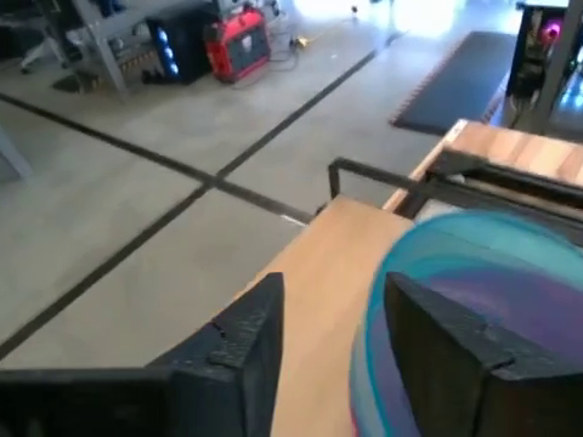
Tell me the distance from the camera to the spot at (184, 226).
~1.80m.
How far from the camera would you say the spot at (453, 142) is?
~0.58m.
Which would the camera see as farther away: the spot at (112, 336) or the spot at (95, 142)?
The spot at (95, 142).
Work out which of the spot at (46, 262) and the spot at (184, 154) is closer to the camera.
The spot at (46, 262).
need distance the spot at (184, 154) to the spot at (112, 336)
~1.16m.
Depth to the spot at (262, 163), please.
~2.09m.
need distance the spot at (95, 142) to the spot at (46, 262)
~1.10m.
